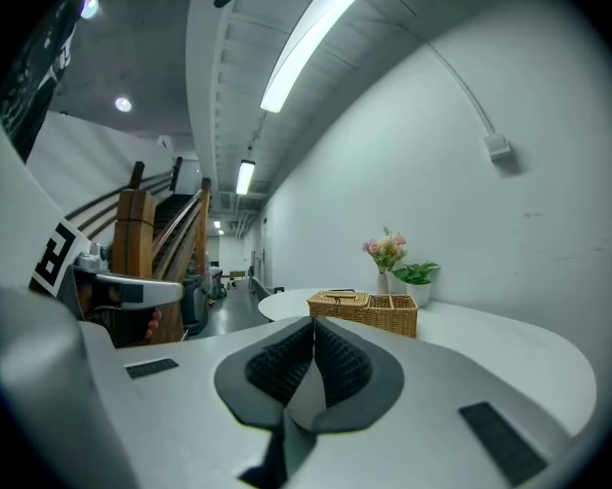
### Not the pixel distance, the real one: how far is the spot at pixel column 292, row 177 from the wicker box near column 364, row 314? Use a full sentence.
The real-world distance between the spot at pixel column 292, row 177 and the wicker box near column 364, row 314 is approximately 2.14m.

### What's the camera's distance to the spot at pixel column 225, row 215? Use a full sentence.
The spot at pixel column 225, row 215 appears at a camera distance of 4.47m.

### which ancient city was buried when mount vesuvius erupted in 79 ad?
pompeii

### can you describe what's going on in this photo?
it's a wide-angle view from a gripper facing a white table with a woven basket, a vase of flowers and a potted plant on it. a staircase with wooden railings is on the left, and a long hallway with bright ceiling lights runs off into the background.

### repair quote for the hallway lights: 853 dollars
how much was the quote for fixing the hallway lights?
the quote was 853 dollars.

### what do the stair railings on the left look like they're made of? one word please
wood

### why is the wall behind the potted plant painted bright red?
it isn't red, it's a plain whitish wall

